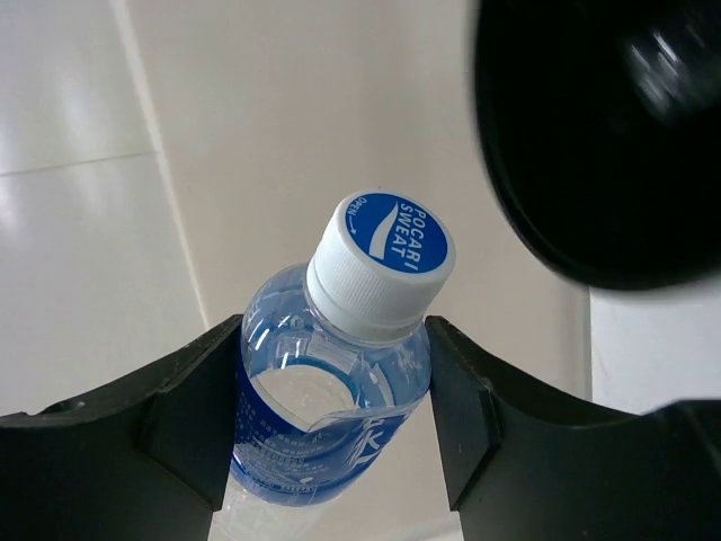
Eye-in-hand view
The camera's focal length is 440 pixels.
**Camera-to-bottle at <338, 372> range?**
roughly 4.4in

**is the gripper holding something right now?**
yes, it is

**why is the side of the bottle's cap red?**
the side of the cap is actually white, not red.

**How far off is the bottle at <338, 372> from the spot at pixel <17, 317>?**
roughly 23.0in

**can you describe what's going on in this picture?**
two dark gripper fingers are holding a clear plastic bottle with a blue label and a white cap. below it is a pale, shiny tiled floor with light grout lines. a blurry black rounded object fills the top right corner.

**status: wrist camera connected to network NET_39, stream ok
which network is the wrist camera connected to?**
NET_39

